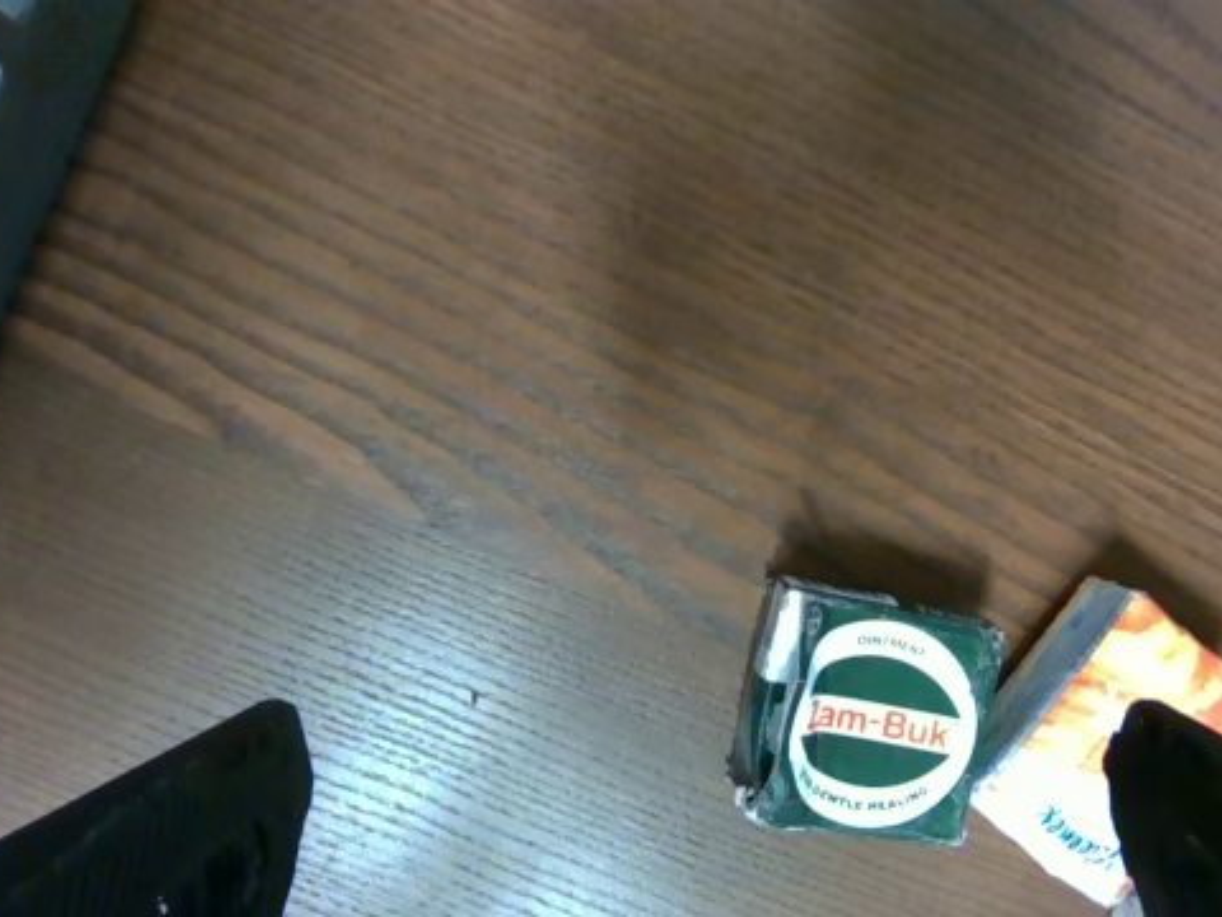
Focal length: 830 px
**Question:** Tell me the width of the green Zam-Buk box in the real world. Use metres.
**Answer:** Edge to edge, the green Zam-Buk box spans 0.062 metres.

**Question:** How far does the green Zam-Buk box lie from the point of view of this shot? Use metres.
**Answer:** From the lens, the green Zam-Buk box is about 0.214 metres away.

